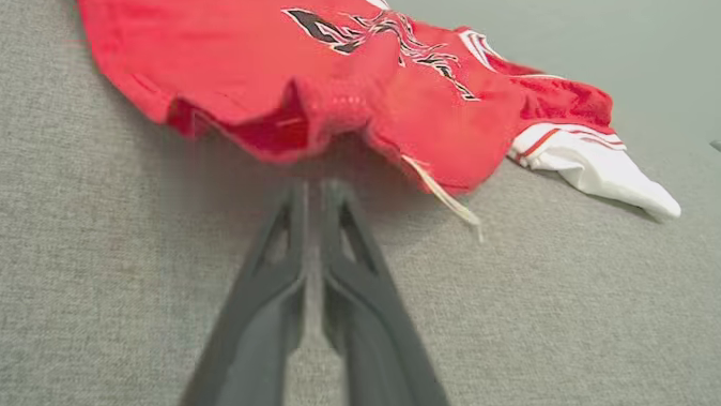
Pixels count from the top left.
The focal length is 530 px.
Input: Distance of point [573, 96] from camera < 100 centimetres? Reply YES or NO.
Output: YES
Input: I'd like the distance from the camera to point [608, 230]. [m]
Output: About 0.353 metres from the camera.
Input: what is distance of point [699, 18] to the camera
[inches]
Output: 38.4 inches.
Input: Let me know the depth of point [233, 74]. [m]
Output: Looks like 0.252 metres.
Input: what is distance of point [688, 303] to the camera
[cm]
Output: That's 34.3 centimetres.
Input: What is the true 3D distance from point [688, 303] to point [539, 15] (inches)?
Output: 26.2 inches or so.
